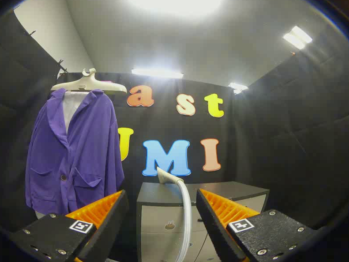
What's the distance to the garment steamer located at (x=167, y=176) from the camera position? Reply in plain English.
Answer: The garment steamer located at (x=167, y=176) sits about 67.3 cm away.
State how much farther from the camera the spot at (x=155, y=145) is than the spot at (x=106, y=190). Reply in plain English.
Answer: The spot at (x=155, y=145) sits 64.3 cm further back.
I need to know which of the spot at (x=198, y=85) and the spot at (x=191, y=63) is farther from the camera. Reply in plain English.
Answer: The spot at (x=191, y=63), by depth.
